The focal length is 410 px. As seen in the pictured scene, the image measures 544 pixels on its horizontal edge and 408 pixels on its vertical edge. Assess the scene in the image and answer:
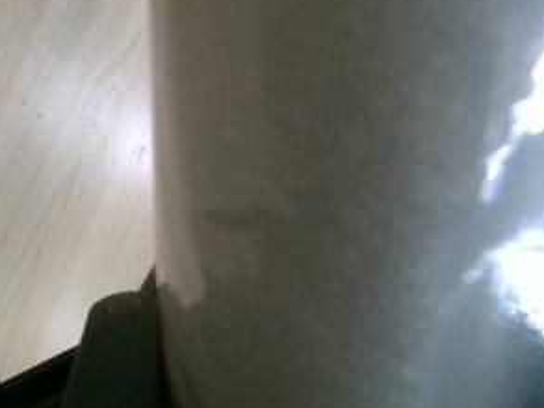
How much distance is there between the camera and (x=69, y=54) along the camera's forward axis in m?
0.205

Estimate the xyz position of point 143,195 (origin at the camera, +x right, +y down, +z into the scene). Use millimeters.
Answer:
(-113, -7, 354)

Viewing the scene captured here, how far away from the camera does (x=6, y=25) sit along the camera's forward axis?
0.540ft

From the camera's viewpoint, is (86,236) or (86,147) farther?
(86,236)

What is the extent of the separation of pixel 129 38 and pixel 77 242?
0.140 metres

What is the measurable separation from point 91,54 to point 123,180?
109mm

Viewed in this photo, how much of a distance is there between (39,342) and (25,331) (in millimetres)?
27

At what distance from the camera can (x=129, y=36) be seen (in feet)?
0.816

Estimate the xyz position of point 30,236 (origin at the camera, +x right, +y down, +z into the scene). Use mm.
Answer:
(-138, 19, 227)

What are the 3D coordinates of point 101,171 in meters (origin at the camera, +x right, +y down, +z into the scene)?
(-0.116, -0.022, 0.273)

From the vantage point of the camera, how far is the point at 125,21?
0.786 feet

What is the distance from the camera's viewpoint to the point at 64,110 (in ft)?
0.704

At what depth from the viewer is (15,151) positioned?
0.193m

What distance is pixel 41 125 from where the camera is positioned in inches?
8.01

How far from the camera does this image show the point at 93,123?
9.65 inches

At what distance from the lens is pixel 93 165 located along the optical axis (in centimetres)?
26.2

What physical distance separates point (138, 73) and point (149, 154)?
0.259 ft

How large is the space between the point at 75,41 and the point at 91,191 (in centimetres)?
10.2

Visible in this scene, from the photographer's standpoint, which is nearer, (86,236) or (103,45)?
(103,45)
